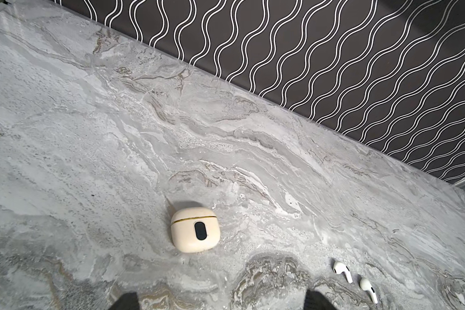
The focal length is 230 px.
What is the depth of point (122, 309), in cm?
8.6
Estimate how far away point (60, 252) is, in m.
0.20
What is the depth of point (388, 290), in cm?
33.9
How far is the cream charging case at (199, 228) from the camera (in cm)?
24.9
